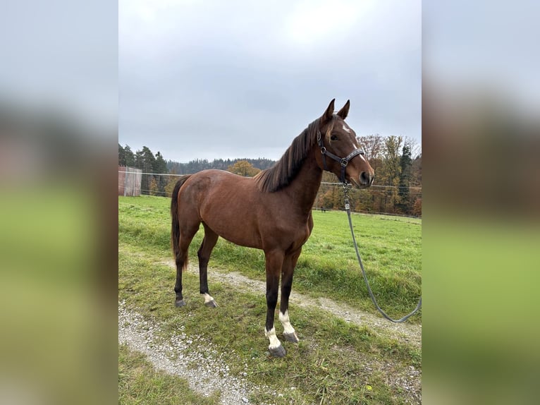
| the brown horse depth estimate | 2.58 metres |
